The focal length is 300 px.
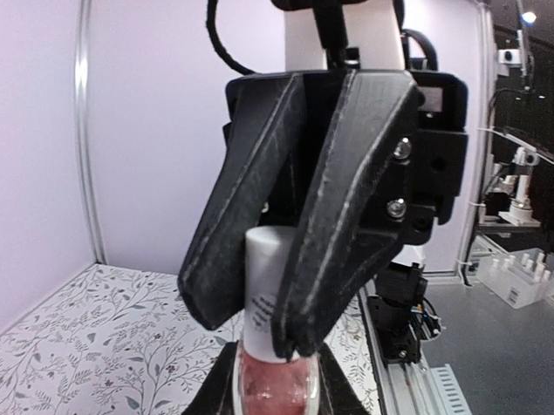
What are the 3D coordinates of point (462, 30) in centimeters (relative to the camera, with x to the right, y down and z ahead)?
(44.0, -41.7, 52.0)

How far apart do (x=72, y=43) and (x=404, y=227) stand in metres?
0.885

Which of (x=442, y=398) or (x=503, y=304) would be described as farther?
(x=503, y=304)

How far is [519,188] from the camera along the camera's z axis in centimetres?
99.1

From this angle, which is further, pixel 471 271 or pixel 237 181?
pixel 471 271

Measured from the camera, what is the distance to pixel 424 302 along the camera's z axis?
22.50 inches

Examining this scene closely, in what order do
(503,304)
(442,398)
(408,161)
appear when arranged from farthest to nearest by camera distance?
(503,304) → (442,398) → (408,161)

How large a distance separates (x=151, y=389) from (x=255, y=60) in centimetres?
65.7

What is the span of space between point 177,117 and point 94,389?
0.587 m

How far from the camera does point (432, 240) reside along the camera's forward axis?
2.215ft

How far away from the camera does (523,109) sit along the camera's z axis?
1.647 feet

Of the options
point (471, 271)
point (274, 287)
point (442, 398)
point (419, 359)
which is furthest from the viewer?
point (471, 271)

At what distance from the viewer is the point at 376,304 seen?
0.563 metres

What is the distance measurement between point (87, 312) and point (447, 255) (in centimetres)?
86.5

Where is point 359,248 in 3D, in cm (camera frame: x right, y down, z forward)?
(2.5, 1.3, 9.0)

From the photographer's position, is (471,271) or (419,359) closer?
(419,359)

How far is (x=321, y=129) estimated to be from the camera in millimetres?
93

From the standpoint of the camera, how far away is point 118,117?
668mm

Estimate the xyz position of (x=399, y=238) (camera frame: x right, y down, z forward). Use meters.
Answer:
(0.044, 0.011, 0.100)

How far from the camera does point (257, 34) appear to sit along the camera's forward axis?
0.582 meters

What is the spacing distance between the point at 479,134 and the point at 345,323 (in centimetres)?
53.1

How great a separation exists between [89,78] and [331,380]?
0.877m

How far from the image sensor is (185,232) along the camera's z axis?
731 millimetres
